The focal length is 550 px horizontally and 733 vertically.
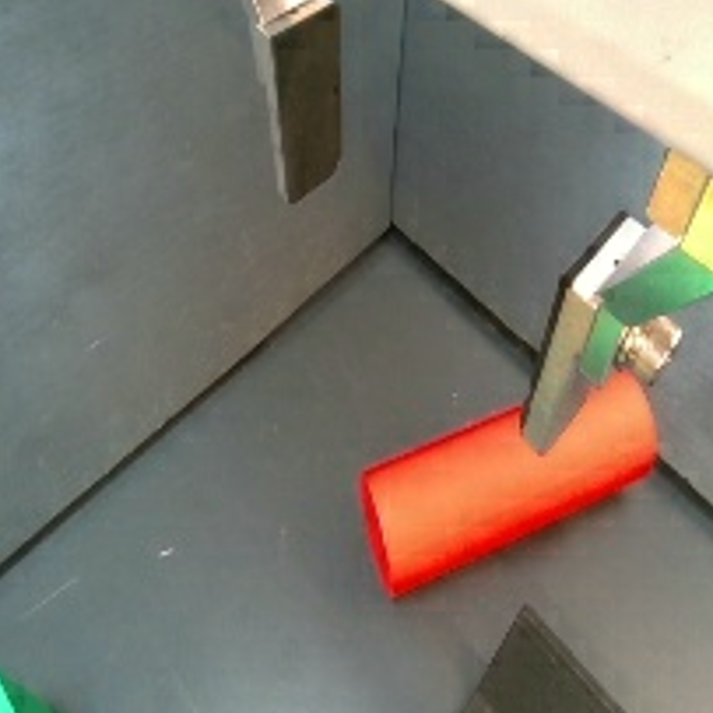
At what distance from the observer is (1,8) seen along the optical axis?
0.295 m

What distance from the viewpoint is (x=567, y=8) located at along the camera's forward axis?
0.224ft

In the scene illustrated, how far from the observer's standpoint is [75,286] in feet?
1.019

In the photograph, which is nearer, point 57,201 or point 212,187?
point 57,201

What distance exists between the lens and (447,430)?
0.334 metres

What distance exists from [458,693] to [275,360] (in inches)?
7.48

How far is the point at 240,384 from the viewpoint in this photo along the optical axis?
356mm

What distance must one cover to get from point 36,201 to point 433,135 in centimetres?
25.2

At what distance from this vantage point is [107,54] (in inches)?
12.50

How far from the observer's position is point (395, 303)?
0.386 m

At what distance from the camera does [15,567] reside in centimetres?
30.0

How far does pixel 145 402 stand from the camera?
0.329m

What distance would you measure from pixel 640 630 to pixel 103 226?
13.13 inches

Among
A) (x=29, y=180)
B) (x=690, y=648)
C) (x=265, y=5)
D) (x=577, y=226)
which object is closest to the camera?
(x=265, y=5)

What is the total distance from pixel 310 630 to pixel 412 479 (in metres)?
0.081

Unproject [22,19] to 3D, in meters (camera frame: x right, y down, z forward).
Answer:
(-0.174, -0.132, 0.299)

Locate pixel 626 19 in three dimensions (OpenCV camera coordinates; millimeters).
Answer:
(32, -30, 64)

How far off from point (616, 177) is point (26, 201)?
334 mm

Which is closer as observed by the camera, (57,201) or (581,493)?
(581,493)

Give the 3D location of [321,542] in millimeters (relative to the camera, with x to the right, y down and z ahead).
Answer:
(-19, 77, 301)

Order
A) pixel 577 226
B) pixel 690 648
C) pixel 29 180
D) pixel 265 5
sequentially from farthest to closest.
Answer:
pixel 577 226 → pixel 29 180 → pixel 690 648 → pixel 265 5

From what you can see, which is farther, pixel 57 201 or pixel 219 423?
pixel 219 423

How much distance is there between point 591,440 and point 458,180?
0.174m
